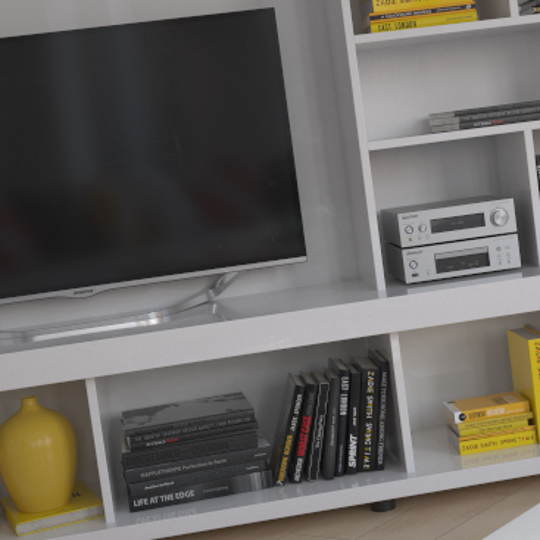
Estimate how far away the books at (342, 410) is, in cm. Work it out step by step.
Endpoints: (340, 359), (343, 475)
Physical size: about 28.0 cm
Size in the image = sqrt((343 - 340)^2 + (475 - 359)^2) = 116 px
Focal length: about 1300 px
Distance from the camera = focal length * physical size / size in the image = 1300 * 28.0 / 116 = 313.8 cm
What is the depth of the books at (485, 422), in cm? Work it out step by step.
Endpoints: (451, 429), (532, 418)
Physical size: about 20.0 cm
Size in the image = sqrt((532 - 451)^2 + (429 - 418)^2) = 82 px
Distance from the camera = focal length * physical size / size in the image = 1300 * 20.0 / 82 = 317.1 cm
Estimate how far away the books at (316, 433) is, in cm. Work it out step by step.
Endpoints: (320, 371), (313, 480)
Physical size: about 26.2 cm
Size in the image = sqrt((320 - 313)^2 + (480 - 371)^2) = 109 px
Distance from the camera = focal length * physical size / size in the image = 1300 * 26.2 / 109 = 312.5 cm
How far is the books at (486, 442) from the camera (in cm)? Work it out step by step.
Endpoints: (449, 444), (536, 437)
Physical size: about 21.5 cm
Size in the image = sqrt((536 - 449)^2 + (444 - 437)^2) = 87 px
Distance from the camera = focal length * physical size / size in the image = 1300 * 21.5 / 87 = 321.3 cm
